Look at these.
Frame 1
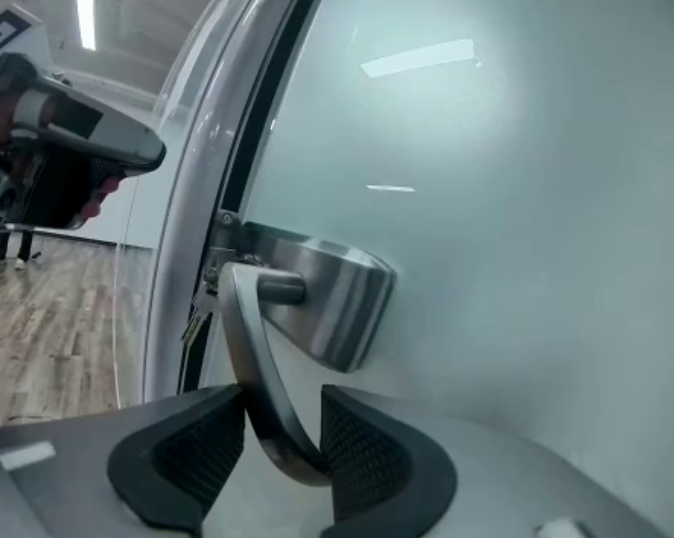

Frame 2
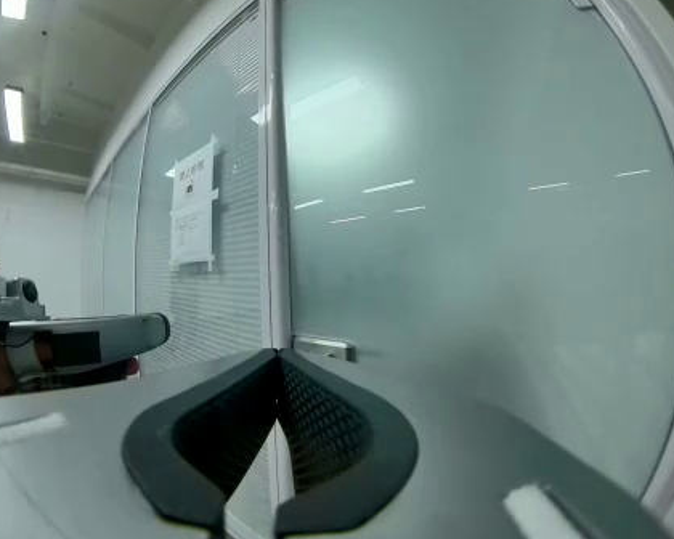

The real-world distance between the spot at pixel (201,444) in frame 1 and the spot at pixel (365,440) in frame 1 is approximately 59 millimeters.
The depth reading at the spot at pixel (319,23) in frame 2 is 507 millimeters.
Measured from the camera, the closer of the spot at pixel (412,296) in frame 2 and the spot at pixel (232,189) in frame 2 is the spot at pixel (412,296) in frame 2.
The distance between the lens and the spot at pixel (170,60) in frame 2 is 961 millimeters.
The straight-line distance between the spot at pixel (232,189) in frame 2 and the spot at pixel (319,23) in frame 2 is 588 millimeters.
